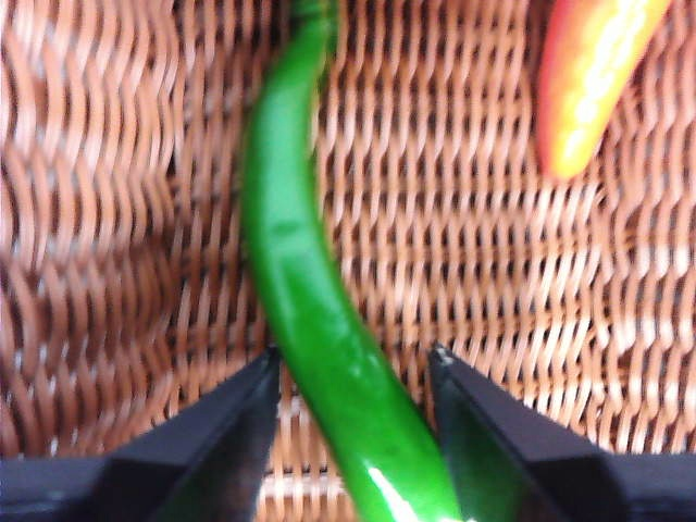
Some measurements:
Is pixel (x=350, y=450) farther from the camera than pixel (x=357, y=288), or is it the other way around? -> pixel (x=357, y=288)
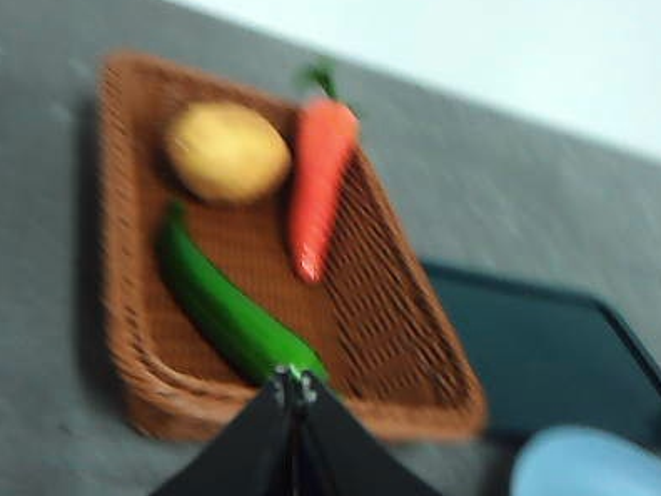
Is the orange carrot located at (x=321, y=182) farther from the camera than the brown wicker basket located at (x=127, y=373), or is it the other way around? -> orange carrot
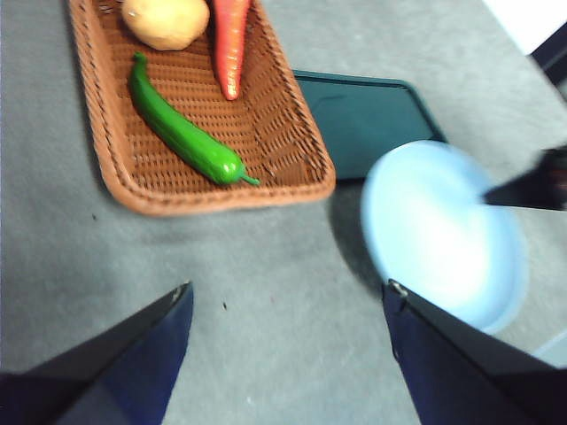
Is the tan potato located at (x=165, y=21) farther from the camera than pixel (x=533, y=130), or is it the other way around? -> pixel (x=533, y=130)
